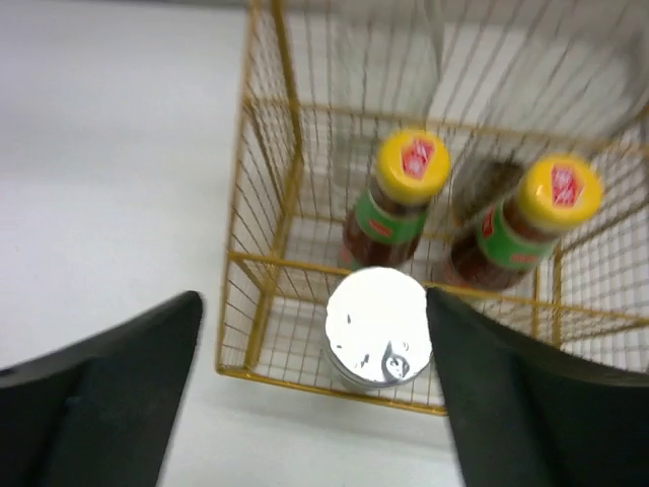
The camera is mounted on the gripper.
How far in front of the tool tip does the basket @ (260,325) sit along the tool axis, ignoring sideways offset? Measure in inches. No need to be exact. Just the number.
4
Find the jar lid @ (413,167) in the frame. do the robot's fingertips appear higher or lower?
lower
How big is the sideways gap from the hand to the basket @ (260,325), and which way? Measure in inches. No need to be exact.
2 left
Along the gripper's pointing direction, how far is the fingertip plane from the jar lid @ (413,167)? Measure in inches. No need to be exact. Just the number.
2
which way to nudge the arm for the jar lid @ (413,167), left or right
right
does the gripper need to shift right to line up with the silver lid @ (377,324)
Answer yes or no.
yes
